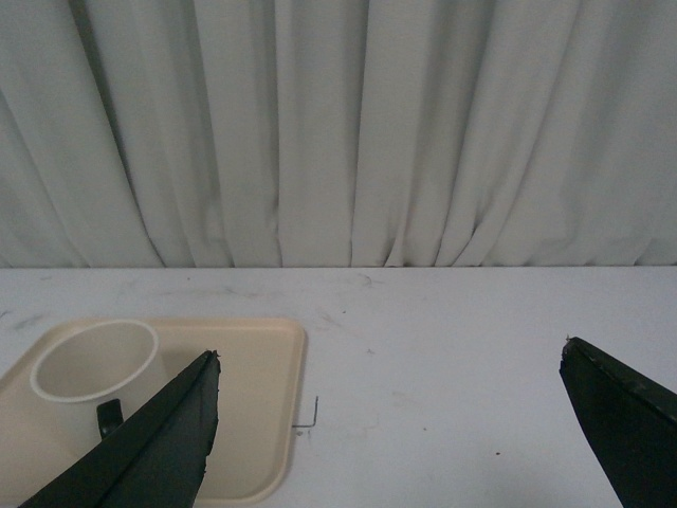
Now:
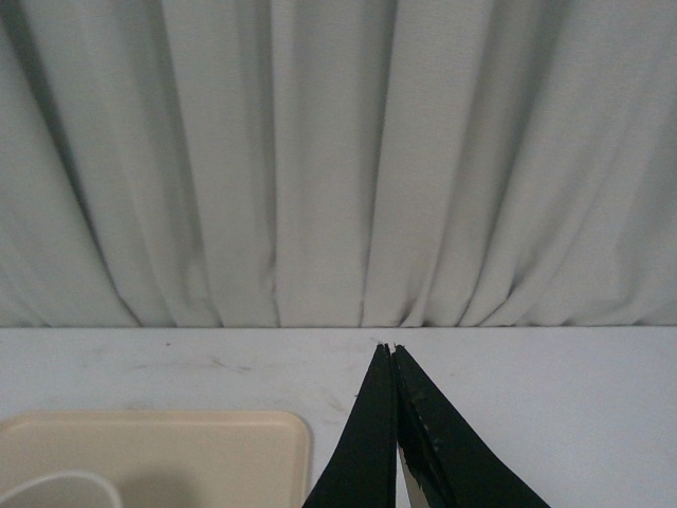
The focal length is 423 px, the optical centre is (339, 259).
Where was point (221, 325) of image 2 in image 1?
[232, 265]
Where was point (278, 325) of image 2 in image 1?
[281, 265]
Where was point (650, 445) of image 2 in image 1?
hidden
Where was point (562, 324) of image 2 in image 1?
[522, 264]
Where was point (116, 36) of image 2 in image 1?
[157, 15]
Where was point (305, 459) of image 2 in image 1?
[300, 349]
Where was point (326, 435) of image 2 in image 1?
[318, 337]
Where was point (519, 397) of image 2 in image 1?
[479, 314]
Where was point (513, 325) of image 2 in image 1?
[480, 265]
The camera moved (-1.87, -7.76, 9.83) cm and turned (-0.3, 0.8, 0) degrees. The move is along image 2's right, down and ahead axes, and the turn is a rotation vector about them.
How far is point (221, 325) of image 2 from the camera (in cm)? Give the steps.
Same point in image 1: (232, 265)
Lens distortion: small
Without the rotation = (232, 265) rotated by (0.3, -0.8, 0) degrees = (226, 263)
Shift in y = 263 - 325 = -62 px
Pixels from centre = 263 - 259 = 4 px
Depth = (focal length * move down - pixels from centre * move ahead) / shift = (423 * (-7.76) - 4 * 9.83) / (-62) = (-3282.48 - 39.32) / (-62) = -3321.8 / (-62) = 53.6 cm
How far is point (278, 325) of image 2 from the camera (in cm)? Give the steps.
Same point in image 1: (281, 265)
Lens distortion: small
Without the rotation = (281, 265) rotated by (0.3, -0.8, 0) degrees = (275, 263)
Shift in y = 263 - 325 = -62 px
Pixels from centre = 263 - 259 = 4 px
Depth = (focal length * move down - pixels from centre * move ahead) / shift = (423 * (-7.76) - 4 * 9.83) / (-62) = (-3282.48 - 39.32) / (-62) = -3321.8 / (-62) = 53.6 cm
